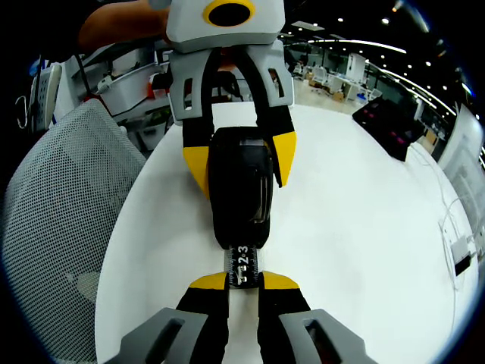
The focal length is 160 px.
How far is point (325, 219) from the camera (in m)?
0.160
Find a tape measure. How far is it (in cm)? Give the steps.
Location: (241, 267)
Endpoints: (226, 268), (257, 266)
Apparent size = sqrt((257 - 226)**2 + (268 - 266)**2) = 31 px
True size ~ 2.4 cm
Distance from the camera = focal length * true size / apparent size = 160 * 2.4 / 31 = 12.4 cm
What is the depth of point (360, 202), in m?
0.174
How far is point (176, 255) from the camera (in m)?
0.134
